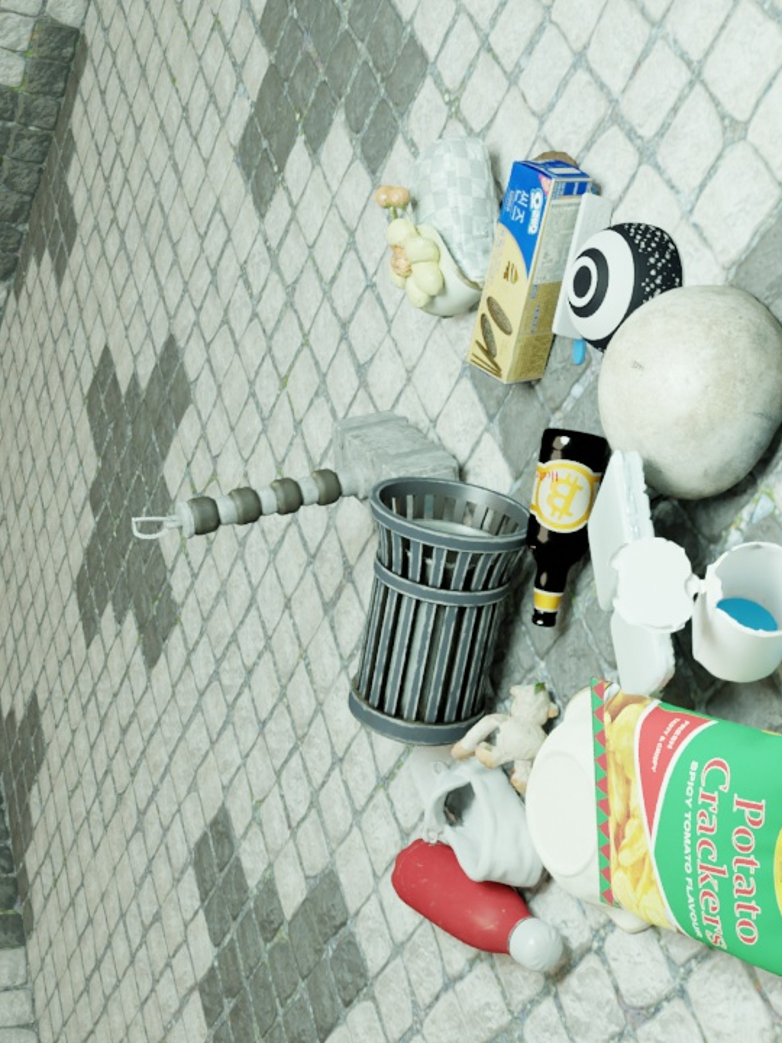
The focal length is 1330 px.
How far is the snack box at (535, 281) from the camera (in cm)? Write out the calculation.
Opposite edges: (557, 151), (503, 382)
Real size parallel to the image plane ≈ 22.4 cm
Size in pixels = √((557 - 503)² + (382 - 151)²) = 237 px
Depth = focal length · real size / size in pixels = 1330 · 22.4 / 237 = 125.7 cm
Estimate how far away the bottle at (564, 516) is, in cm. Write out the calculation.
Opposite edges: (578, 430), (542, 626)
Real size parallel to the image plane ≈ 18.3 cm
Size in pixels = √((578 - 542)² + (626 - 430)²) = 199 px
Depth = focal length · real size / size in pixels = 1330 · 18.3 / 199 = 122.3 cm
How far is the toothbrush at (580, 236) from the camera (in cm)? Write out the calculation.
Opposite edges: (589, 191), (573, 362)
Real size parallel to the image plane ≈ 16.1 cm
Size in pixels = √((589 - 573)² + (362 - 191)²) = 172 px
Depth = focal length · real size / size in pixels = 1330 · 16.1 / 172 = 124.5 cm
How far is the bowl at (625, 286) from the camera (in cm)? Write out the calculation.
Opposite edges: (567, 317), (669, 235)
Real size parallel to the image plane ≈ 11.5 cm
Size in pixels = √((669 - 567)² + (317 - 235)²) = 131 px
Depth = focal length · real size / size in pixels = 1330 · 11.5 / 131 = 116.8 cm
